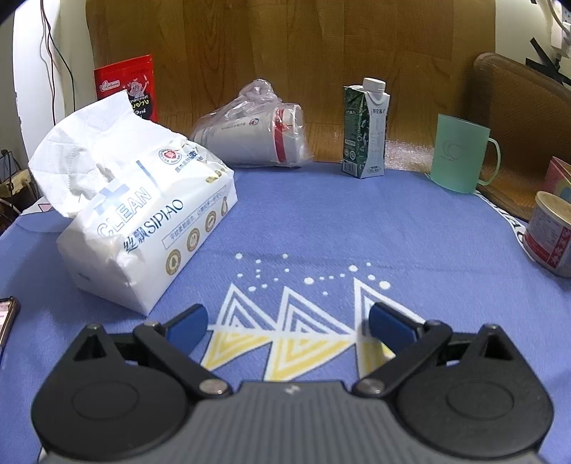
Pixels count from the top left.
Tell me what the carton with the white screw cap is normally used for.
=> It is normally used to store and pour a drink or other liquid.
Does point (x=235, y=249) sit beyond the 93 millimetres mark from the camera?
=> Yes.
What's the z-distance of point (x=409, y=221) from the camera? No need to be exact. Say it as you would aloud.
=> Two hundred thirty-two millimetres.
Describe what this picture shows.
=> A black two-fingered gripper is over a table with a blue patterned cloth, with a white package, a red packet, a plastic-wrapped item, a carton and a green mug around the edges.
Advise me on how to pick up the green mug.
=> Grip it gently by the handle.
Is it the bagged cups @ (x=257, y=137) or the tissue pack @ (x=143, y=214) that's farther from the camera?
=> The bagged cups.
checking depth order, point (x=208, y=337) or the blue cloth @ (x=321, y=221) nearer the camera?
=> Point (x=208, y=337).
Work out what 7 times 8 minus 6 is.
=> 50
